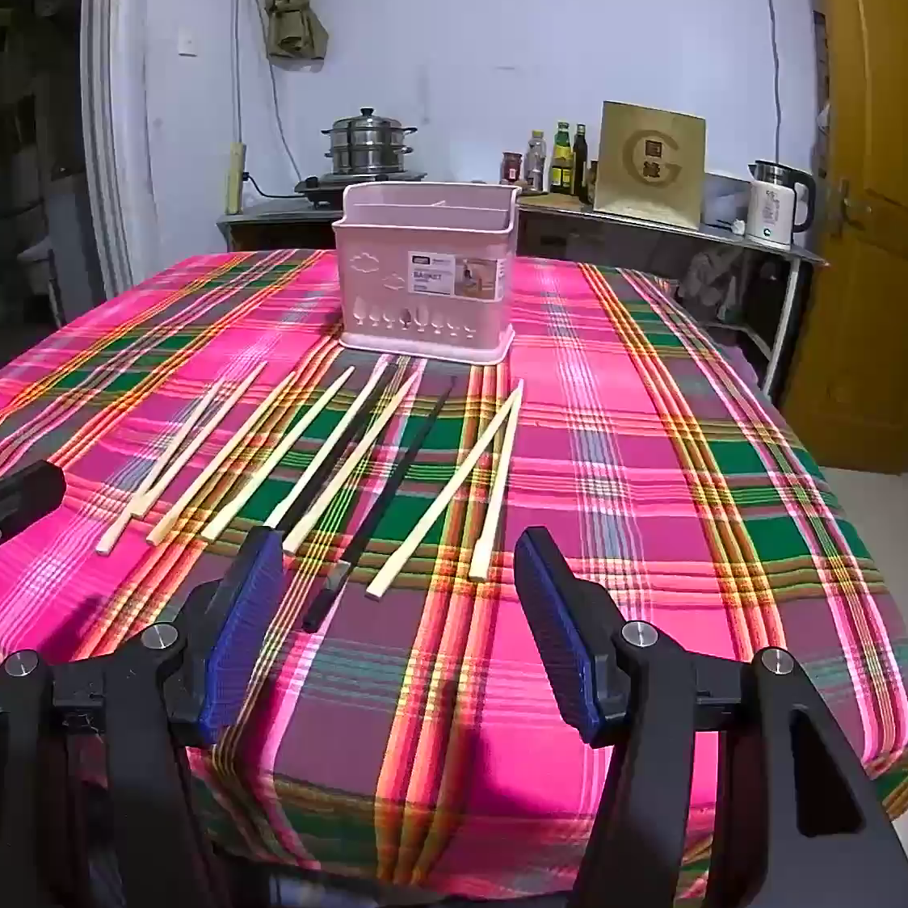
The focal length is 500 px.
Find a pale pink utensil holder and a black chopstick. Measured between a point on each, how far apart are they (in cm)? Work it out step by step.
Pale pink utensil holder: pixel (427, 255), depth ≈ 36.8 cm
Black chopstick: pixel (324, 602), depth ≈ 20.1 cm
Difference across the image ≈ 20.9 cm
Depth difference = 36.8 - 20.1 = 16.7 cm
Total distance = √(difference across the image² + depth difference²) = √(20.9² + 16.7²) = 26.8 cm
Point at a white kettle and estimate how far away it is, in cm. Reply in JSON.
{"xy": [782, 193], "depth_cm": 90.7}
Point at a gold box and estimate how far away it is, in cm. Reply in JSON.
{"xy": [651, 153], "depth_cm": 100.6}
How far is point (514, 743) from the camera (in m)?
0.142
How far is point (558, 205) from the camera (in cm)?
117.9
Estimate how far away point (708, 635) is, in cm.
16.8
